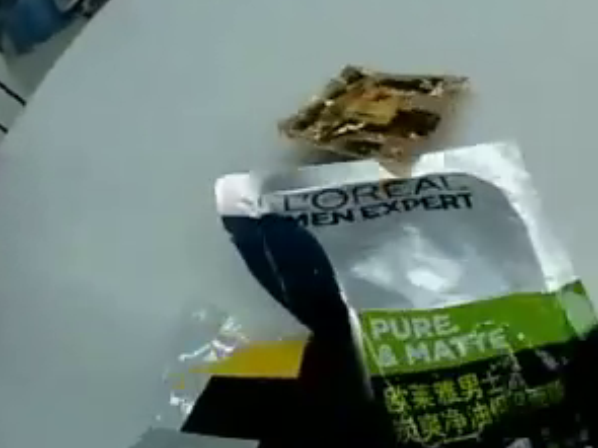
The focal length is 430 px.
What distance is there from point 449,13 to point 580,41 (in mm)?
79

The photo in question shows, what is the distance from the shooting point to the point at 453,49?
19.5 centimetres

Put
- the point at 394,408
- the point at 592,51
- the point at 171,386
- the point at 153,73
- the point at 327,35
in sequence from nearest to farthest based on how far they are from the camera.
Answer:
the point at 394,408
the point at 171,386
the point at 592,51
the point at 327,35
the point at 153,73

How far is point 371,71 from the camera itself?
0.196 metres

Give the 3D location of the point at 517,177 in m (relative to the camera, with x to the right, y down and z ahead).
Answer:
(0.079, -0.016, 0.141)

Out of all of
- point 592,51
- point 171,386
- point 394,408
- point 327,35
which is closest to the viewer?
point 394,408

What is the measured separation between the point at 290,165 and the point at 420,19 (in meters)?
0.120

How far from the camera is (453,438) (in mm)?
101

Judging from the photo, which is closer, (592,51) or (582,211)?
(582,211)

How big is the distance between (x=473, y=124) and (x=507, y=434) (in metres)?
0.123

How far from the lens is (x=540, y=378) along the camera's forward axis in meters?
0.097

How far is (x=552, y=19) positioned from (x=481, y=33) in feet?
0.151

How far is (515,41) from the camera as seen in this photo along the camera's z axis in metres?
0.186

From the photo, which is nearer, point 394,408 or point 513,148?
point 394,408

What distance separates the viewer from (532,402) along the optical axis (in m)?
0.095

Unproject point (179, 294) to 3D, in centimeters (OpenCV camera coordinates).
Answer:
(-4.9, 2.8, 16.5)

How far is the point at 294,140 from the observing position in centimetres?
18.9

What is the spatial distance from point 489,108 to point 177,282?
0.494 feet

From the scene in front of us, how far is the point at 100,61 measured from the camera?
0.310 metres

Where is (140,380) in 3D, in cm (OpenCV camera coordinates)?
(-6.5, 5.9, 15.0)

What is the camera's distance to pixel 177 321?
0.159m

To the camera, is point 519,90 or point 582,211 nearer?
point 582,211
